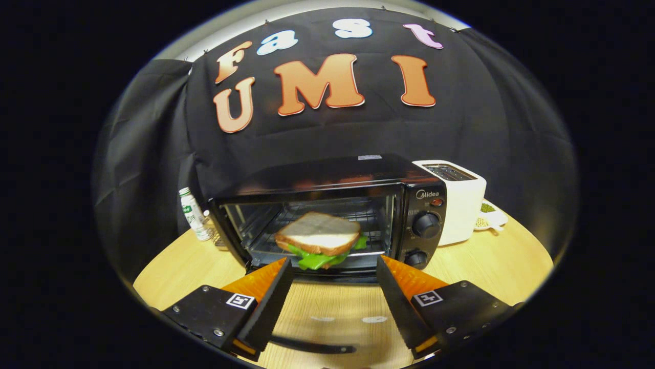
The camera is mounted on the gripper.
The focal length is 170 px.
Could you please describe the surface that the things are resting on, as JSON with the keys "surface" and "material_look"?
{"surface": "table", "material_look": "light wood"}
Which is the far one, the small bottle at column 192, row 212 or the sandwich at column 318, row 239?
small bottle
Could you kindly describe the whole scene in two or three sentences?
This fisheye view shows a black toaster oven with a sandwich at its opening, and the two fingers of a gripper in the foreground. A white toaster stands to the right of the oven, and bottles stand to its left. Behind them hangs a black cloth with colourful letters spelling "Fast UMI".
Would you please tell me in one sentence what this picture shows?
A gripper with orange and black fingers is in front of an open black toaster oven, with a sandwich at the oven's opening.
